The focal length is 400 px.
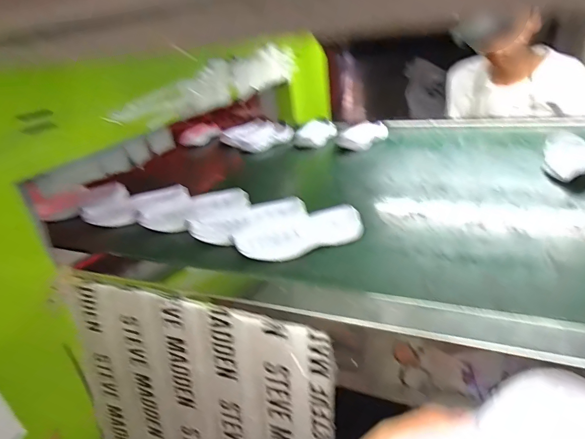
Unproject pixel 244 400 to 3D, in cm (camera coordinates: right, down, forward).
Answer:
(-5.3, 19.7, 42.8)

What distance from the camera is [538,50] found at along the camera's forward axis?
4.007 feet

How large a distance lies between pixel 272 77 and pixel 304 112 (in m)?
0.192

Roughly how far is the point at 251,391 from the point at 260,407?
19mm

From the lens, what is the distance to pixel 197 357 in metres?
0.434

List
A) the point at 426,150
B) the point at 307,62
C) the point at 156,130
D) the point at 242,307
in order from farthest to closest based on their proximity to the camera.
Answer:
1. the point at 307,62
2. the point at 426,150
3. the point at 156,130
4. the point at 242,307

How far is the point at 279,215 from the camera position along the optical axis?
55.1 centimetres

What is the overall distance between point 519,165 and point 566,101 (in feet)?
2.556

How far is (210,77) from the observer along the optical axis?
2.397 ft

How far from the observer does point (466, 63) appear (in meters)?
1.327

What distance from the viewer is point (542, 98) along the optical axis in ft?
4.031

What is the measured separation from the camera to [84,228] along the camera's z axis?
0.626 meters

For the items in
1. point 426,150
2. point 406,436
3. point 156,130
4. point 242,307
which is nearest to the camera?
point 406,436

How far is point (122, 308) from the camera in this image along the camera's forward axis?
0.466 meters

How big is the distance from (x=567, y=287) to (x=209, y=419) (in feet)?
1.321

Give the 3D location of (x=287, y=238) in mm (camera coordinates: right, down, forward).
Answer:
(-5, 24, 490)

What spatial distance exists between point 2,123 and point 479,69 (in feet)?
4.343

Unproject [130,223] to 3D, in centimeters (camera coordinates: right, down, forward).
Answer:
(-25.1, 0.6, 62.2)

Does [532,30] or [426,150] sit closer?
[426,150]

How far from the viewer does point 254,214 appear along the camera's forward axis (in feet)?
1.855

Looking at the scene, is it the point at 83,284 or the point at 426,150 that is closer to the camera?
the point at 83,284

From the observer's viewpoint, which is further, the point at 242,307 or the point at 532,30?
the point at 532,30

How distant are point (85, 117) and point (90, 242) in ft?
0.647
